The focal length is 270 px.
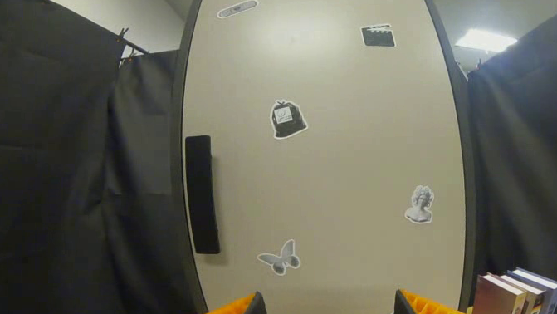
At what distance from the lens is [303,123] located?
12.05 inches

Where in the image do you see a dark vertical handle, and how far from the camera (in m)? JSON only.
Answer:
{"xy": [202, 193], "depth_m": 0.283}

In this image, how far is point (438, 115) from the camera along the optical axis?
29.3 centimetres

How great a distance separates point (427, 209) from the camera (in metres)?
0.279

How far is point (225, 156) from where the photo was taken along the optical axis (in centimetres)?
30.9

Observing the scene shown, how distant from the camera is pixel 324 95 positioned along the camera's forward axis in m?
0.309

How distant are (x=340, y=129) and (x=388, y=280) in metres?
0.214

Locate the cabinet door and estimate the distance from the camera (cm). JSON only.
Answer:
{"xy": [327, 120], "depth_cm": 30.4}

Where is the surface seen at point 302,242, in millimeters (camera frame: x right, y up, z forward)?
(24, -109, 288)

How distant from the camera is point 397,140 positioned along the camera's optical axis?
29.4 cm

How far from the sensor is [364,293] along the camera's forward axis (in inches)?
10.73

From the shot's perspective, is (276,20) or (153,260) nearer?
(276,20)

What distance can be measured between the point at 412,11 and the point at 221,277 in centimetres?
49.3

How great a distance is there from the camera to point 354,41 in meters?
0.317

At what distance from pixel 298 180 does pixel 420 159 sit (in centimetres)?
14.6

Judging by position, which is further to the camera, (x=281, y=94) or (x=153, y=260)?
(x=153, y=260)

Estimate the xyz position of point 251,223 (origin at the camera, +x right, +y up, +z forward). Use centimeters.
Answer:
(-3.2, -8.4, 29.5)

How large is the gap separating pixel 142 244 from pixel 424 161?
1.029 meters

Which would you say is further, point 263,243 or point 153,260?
point 153,260
